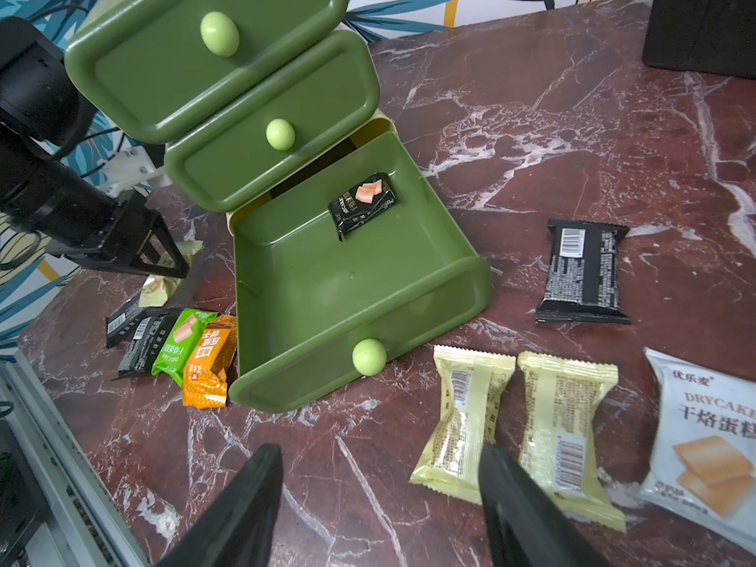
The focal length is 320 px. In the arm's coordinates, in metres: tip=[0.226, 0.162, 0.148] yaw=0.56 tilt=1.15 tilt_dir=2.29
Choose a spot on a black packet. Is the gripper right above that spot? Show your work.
Black packet: pixel (582, 289)
Going straight down, the gripper lands at: (455, 503)
Error right in the picture ≈ 0.105 m
Error up in the picture ≈ 0.113 m
Picture right, in the arm's axes = (cos(yaw), sin(yaw)) = (cos(0.56), sin(0.56)) = (0.847, 0.531)
Picture up, in the arm's axes = (-sin(yaw), cos(yaw)) = (-0.531, 0.847)
Move = error right * picture right + error up * picture up = 0.105 * (0.847, 0.531) + 0.113 * (-0.531, 0.847) = (0.029, 0.151) m
Target = tip + move = (0.226, 0.162) + (0.029, 0.151) = (0.255, 0.313) m
Distance to move = sqrt(0.029^2 + 0.151^2) = 0.154 m
Lined up (within 0.02 m)? 0.154 >= 0.02, so no
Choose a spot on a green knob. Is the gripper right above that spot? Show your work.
Green knob: pixel (219, 28)
Going straight down, the gripper lands at: (455, 503)
Error right in the picture ≈ -0.091 m
Error up in the picture ≈ 0.234 m
Picture right, in the arm's axes = (cos(yaw), sin(yaw)) = (cos(0.56), sin(0.56)) = (0.847, 0.531)
Picture up, in the arm's axes = (-sin(yaw), cos(yaw)) = (-0.531, 0.847)
Move = error right * picture right + error up * picture up = -0.091 * (0.847, 0.531) + 0.234 * (-0.531, 0.847) = (-0.201, 0.150) m
Target = tip + move = (0.226, 0.162) + (-0.201, 0.150) = (0.025, 0.312) m
Distance to move = sqrt((-0.201)^2 + 0.150^2) = 0.251 m
Lined up (within 0.02 m)? 0.251 >= 0.02, so no
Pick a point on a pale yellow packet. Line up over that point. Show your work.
Pale yellow packet: pixel (473, 372)
Going straight down, the gripper lands at: (455, 503)
Error right in the picture ≈ 0.025 m
Error up in the picture ≈ 0.066 m
Picture right, in the arm's axes = (cos(yaw), sin(yaw)) = (cos(0.56), sin(0.56)) = (0.847, 0.531)
Picture up, in the arm's axes = (-sin(yaw), cos(yaw)) = (-0.531, 0.847)
Move = error right * picture right + error up * picture up = 0.025 * (0.847, 0.531) + 0.066 * (-0.531, 0.847) = (-0.014, 0.069) m
Target = tip + move = (0.226, 0.162) + (-0.014, 0.069) = (0.212, 0.231) m
Distance to move = sqrt((-0.014)^2 + 0.069^2) = 0.070 m
Lined up before the move (within 0.02 m)? 0.070 >= 0.02, so no
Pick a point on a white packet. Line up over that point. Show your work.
White packet: pixel (708, 480)
Going straight down, the gripper lands at: (455, 503)
Error right in the picture ≈ 0.124 m
Error up in the picture ≈ 0.005 m
Picture right, in the arm's axes = (cos(yaw), sin(yaw)) = (cos(0.56), sin(0.56)) = (0.847, 0.531)
Picture up, in the arm's axes = (-sin(yaw), cos(yaw)) = (-0.531, 0.847)
Move = error right * picture right + error up * picture up = 0.124 * (0.847, 0.531) + 0.005 * (-0.531, 0.847) = (0.102, 0.070) m
Target = tip + move = (0.226, 0.162) + (0.102, 0.070) = (0.328, 0.232) m
Distance to move = sqrt(0.102^2 + 0.070^2) = 0.124 m
Lined up before the move (within 0.02 m)? 0.124 >= 0.02, so no
